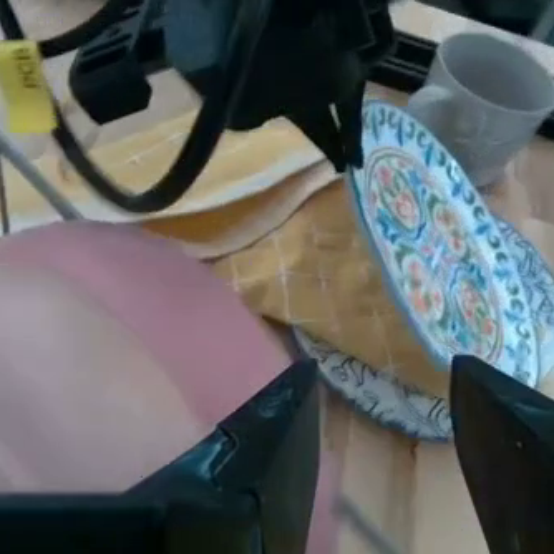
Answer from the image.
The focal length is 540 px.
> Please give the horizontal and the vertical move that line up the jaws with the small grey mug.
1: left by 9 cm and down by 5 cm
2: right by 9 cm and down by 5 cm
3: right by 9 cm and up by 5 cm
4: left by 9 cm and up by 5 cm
3
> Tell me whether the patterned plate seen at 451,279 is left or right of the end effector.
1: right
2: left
1
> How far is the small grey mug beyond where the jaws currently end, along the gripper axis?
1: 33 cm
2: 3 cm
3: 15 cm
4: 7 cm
1
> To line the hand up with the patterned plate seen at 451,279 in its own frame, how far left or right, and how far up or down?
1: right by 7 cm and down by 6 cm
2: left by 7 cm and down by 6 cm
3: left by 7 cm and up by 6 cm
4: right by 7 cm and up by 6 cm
1
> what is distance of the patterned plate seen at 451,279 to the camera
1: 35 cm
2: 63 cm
1
